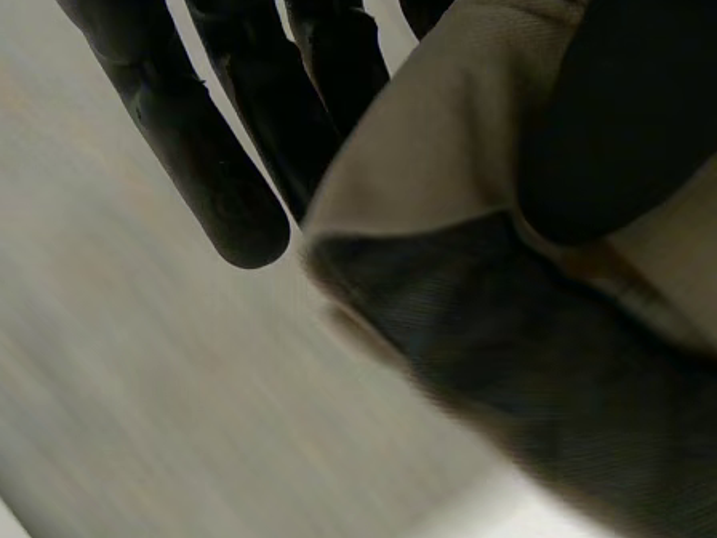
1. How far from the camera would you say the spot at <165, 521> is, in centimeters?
61.6 cm
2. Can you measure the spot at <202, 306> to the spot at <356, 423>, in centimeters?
18.3 cm
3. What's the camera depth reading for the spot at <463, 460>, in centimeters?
60.5 cm
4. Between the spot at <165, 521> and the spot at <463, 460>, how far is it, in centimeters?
29.0 cm
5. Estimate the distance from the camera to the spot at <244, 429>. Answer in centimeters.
61.0 cm
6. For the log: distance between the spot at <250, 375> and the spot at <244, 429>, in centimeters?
5.2 cm
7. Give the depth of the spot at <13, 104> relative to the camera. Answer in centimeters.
62.2 cm
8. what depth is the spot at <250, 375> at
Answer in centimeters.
60.7 cm
